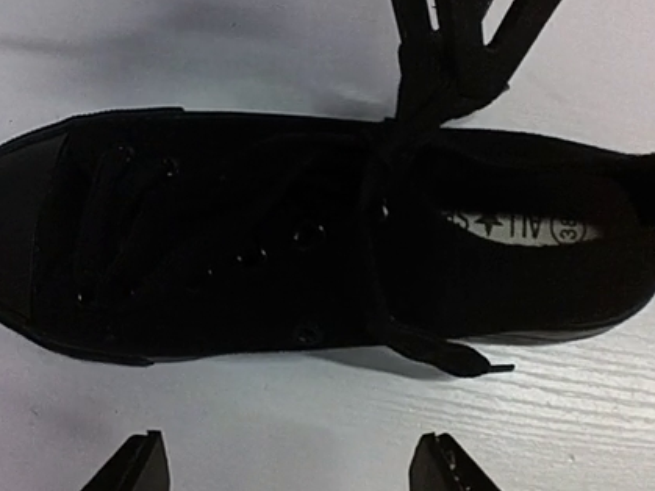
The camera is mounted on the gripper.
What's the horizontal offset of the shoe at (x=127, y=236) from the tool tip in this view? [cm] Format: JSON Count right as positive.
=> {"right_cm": -4.9}
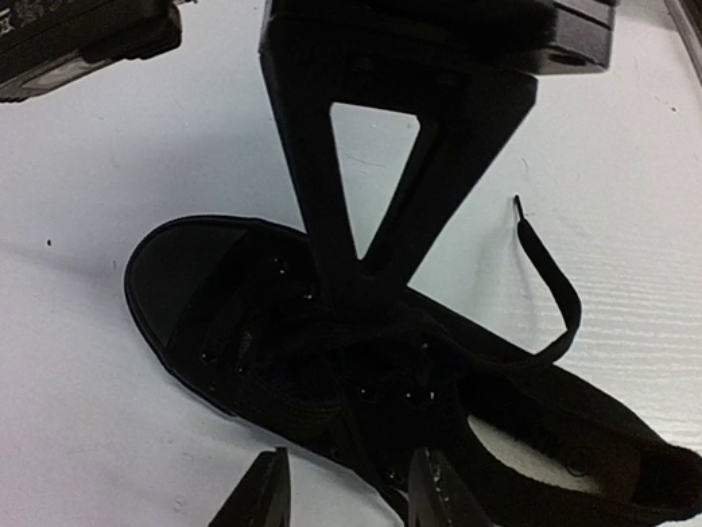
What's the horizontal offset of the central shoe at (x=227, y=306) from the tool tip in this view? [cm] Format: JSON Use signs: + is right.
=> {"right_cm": -5.1}
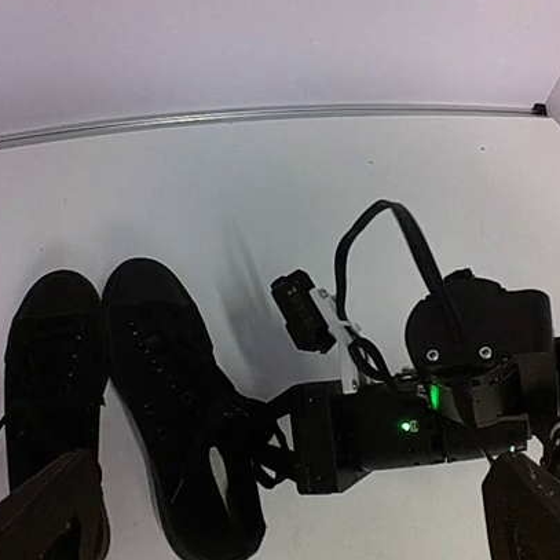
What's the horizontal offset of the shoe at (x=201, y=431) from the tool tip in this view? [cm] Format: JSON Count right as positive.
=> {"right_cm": -6.7}
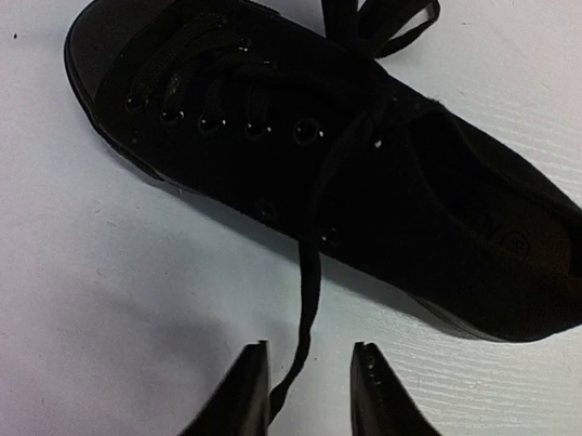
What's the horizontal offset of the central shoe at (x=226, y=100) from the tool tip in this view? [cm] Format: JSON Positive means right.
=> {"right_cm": -2.9}
